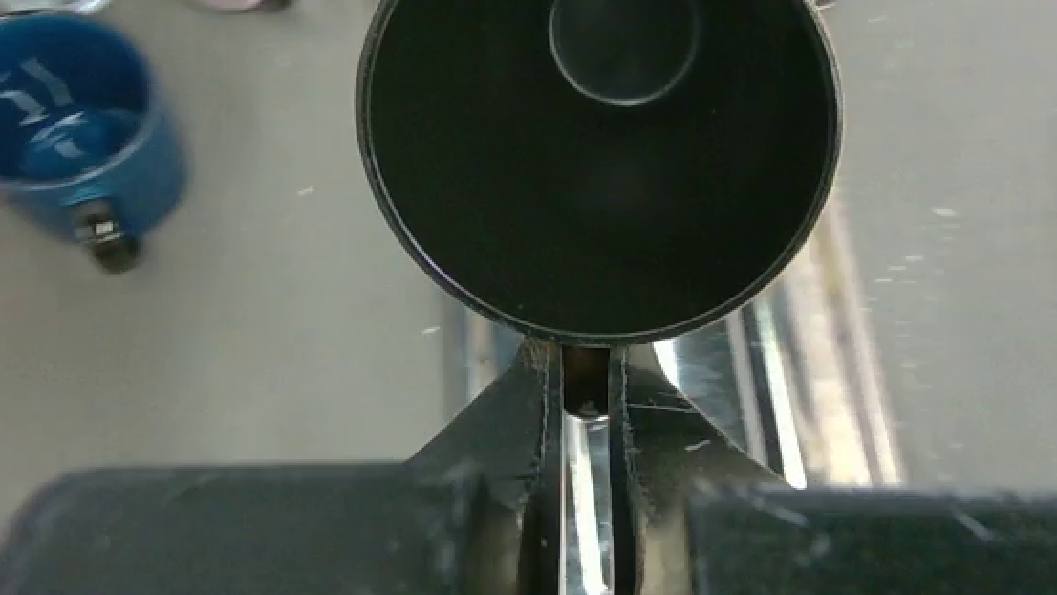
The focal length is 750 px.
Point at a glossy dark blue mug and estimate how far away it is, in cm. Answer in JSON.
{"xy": [69, 123], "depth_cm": 38.6}
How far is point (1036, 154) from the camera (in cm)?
57.9
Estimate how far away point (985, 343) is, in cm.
50.2
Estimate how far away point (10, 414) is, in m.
0.349
